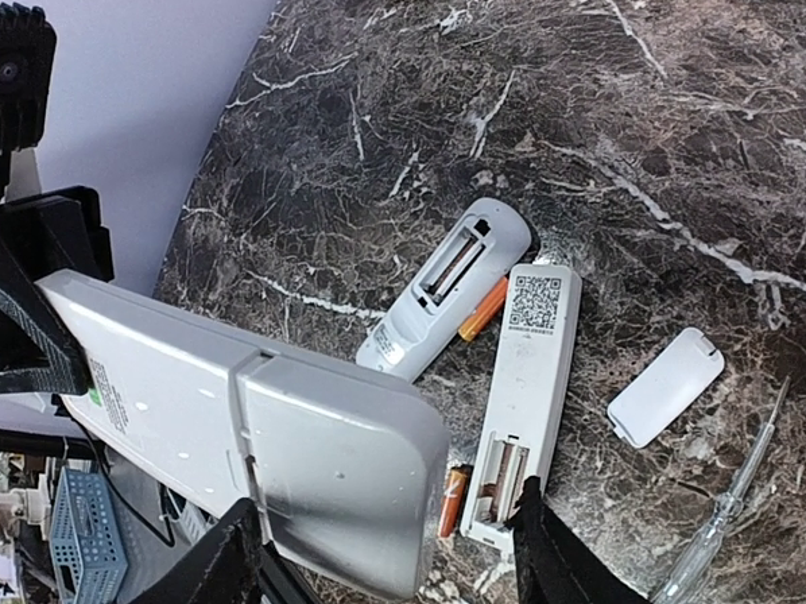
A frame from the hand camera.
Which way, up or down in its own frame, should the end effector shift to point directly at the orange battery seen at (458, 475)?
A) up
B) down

B

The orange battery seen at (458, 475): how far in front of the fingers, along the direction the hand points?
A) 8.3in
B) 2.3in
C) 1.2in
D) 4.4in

D

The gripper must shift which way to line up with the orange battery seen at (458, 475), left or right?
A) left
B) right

B

